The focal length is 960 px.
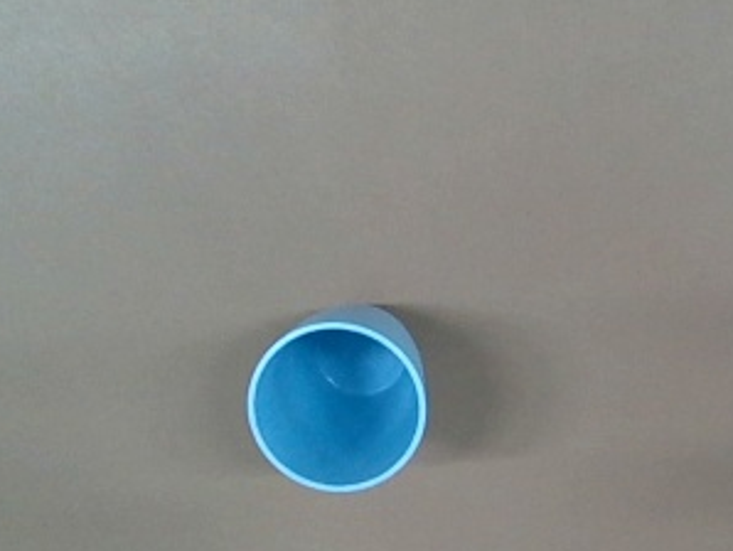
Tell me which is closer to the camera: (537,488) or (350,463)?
(350,463)

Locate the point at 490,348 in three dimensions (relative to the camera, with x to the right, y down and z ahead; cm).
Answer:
(6.8, 4.0, 51.9)

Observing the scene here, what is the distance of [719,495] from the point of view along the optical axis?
0.512 m

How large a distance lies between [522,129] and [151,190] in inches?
7.83

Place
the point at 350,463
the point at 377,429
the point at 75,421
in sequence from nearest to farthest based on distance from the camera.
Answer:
the point at 350,463 < the point at 377,429 < the point at 75,421

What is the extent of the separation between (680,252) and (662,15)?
0.395ft

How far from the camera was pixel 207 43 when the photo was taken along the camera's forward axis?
51.6 cm

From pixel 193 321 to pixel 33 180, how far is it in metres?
0.109

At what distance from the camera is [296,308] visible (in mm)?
533

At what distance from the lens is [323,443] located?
480 millimetres

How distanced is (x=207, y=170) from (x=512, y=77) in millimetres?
167

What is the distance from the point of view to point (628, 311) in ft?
1.652

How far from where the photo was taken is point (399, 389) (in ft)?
1.712

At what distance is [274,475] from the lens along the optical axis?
21.69 inches

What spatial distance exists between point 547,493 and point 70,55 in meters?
0.344

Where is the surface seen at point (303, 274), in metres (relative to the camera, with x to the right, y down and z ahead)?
(-0.032, 0.000, 0.528)

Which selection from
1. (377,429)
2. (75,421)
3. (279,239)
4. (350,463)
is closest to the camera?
(350,463)

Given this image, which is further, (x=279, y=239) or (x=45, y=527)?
(x=45, y=527)

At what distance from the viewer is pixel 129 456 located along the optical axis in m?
0.562

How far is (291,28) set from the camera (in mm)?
508

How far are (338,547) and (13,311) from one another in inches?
8.74

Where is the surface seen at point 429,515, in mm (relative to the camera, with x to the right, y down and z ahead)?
(36, 138, 540)

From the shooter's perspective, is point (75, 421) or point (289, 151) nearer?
point (289, 151)
